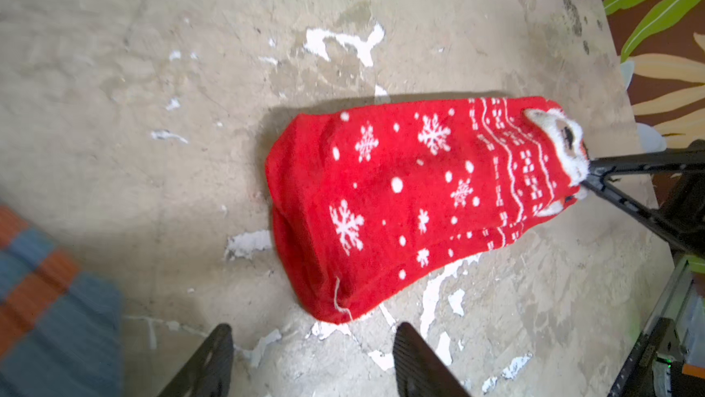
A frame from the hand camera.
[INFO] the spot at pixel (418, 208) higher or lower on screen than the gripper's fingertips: higher
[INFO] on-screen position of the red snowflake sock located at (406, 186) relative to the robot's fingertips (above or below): above
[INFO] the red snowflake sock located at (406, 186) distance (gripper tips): 8.1 cm
